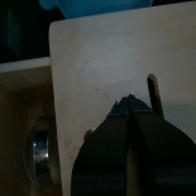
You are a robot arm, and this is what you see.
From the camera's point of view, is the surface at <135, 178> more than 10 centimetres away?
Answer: yes
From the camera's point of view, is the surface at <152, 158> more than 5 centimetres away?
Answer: yes
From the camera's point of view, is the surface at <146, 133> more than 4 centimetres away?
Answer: yes
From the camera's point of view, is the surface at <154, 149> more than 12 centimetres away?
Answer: no
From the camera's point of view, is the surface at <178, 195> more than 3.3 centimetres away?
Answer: yes
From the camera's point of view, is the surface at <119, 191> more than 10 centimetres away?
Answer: no
